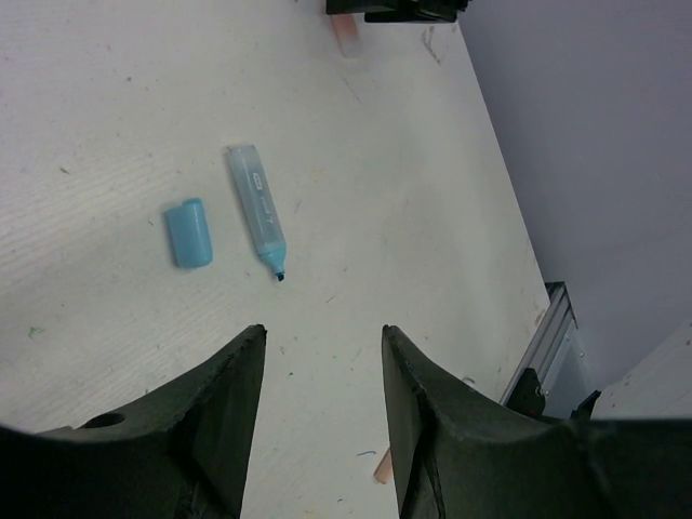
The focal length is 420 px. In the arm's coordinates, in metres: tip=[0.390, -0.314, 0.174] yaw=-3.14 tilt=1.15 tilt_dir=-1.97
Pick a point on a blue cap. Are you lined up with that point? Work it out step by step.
Blue cap: pixel (190, 240)
Going straight down, the gripper lands at: (167, 330)
Gap right in the picture ≈ 0.003 m
Gap up in the picture ≈ 0.055 m
Picture right, in the arm's axes = (cos(yaw), sin(yaw)) = (cos(-3.14), sin(-3.14)) = (-1.000, -0.002)
Picture up, in the arm's axes = (-sin(yaw), cos(yaw)) = (0.002, -1.000)
Move = gap right * picture right + gap up * picture up = 0.003 * (-1.000, -0.002) + 0.055 * (0.002, -1.000) = (-0.003, -0.055) m
Goal = tip + move = (0.390, -0.314) + (-0.003, -0.055) = (0.387, -0.369) m
Length of the move = sqrt((-0.003)^2 + (-0.055)^2) = 0.055 m
Lined up (within 0.02 m)? 0.055 >= 0.02, so no
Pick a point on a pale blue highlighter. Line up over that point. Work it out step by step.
Pale blue highlighter: pixel (245, 167)
Going straight down, the gripper lands at: (167, 330)
Gap right in the picture ≈ 0.041 m
Gap up in the picture ≈ 0.116 m
Picture right, in the arm's axes = (cos(yaw), sin(yaw)) = (cos(-3.14), sin(-3.14)) = (-1.000, -0.002)
Picture up, in the arm's axes = (-sin(yaw), cos(yaw)) = (0.002, -1.000)
Move = gap right * picture right + gap up * picture up = 0.041 * (-1.000, -0.002) + 0.116 * (0.002, -1.000) = (-0.041, -0.116) m
Goal = tip + move = (0.390, -0.314) + (-0.041, -0.116) = (0.349, -0.430) m
Length of the move = sqrt((-0.041)^2 + (-0.116)^2) = 0.123 m
Lined up before the move (within 0.02 m)? 0.123 >= 0.02, so no
